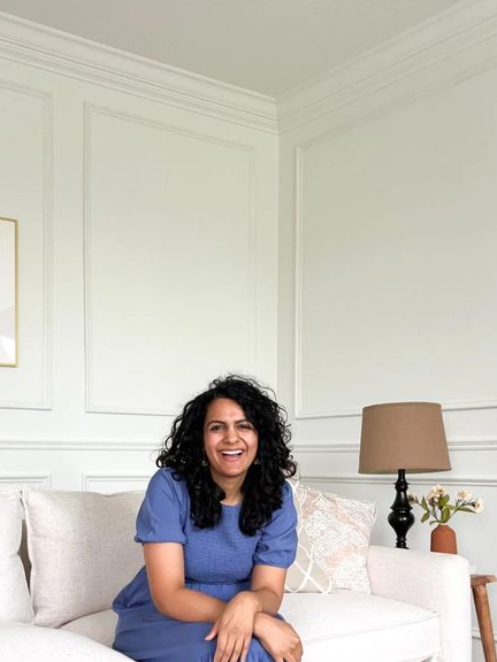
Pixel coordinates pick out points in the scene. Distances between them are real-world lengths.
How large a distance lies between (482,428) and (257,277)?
1.61 m

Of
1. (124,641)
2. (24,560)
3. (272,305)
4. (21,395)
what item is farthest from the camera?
(272,305)

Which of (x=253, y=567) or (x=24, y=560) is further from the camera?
(x=24, y=560)

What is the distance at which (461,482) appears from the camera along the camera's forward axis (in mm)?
3705

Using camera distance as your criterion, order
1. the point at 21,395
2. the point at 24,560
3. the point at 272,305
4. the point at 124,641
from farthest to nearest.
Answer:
the point at 272,305, the point at 21,395, the point at 24,560, the point at 124,641

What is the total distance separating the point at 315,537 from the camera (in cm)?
300

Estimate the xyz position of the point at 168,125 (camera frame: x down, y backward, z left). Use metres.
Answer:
(-1.02, -4.54, 0.40)

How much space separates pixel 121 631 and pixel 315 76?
125 inches

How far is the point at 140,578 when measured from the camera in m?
2.35

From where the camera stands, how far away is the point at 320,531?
301 centimetres

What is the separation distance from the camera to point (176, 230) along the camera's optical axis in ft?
14.8

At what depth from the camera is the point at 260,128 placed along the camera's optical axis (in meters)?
4.88

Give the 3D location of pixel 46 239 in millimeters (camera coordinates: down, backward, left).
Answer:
(-409, -4027, 911)

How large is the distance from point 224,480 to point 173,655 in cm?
47

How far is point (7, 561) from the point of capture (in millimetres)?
2549

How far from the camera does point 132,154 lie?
4387 millimetres

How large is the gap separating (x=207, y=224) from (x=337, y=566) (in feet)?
7.27

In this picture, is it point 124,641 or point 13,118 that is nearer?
point 124,641

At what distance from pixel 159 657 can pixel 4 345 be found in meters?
2.09

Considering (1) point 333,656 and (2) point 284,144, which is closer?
(1) point 333,656

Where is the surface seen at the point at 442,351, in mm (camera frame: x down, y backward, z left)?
(91, -3873, -837)

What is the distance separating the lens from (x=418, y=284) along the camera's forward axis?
159 inches

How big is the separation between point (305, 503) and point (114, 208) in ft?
6.17
